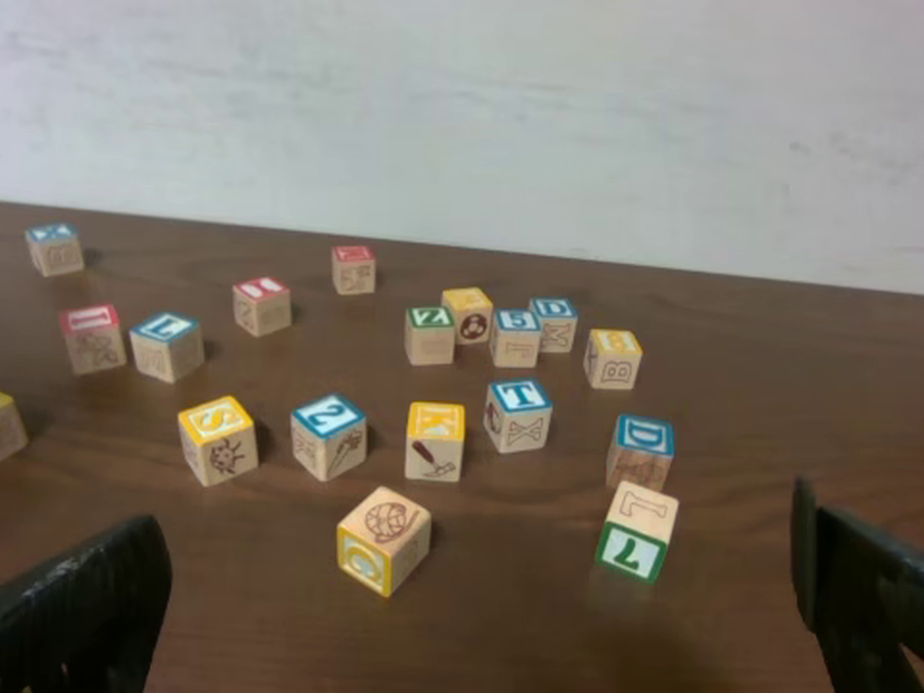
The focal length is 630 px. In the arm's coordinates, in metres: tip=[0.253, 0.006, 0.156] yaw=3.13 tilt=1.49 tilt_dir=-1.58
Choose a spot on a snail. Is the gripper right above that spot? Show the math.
Snail: at (384, 536)
Spot straight below the gripper: below the picture
Offset right in the picture ≈ -0.031 m
Offset up in the picture ≈ 0.128 m
Picture right, in the arm's axes = (cos(yaw), sin(yaw)) = (cos(3.13), sin(3.13)) = (-1.000, 0.012)
Picture up, in the arm's axes = (-sin(yaw), cos(yaw)) = (-0.012, -1.000)
Move = offset right · picture right + offset up · picture up = -0.031 · (-1.000, 0.012) + 0.128 · (-0.012, -1.000) = (0.029, -0.128) m
Target = tip + move = (0.253, 0.006) + (0.029, -0.128) = (0.282, -0.122) m
Length of the move = √(0.029² + (-0.128)²) = 0.131 m
Lined up (within 0.02 m)? 0.131 ≥ 0.02, so no
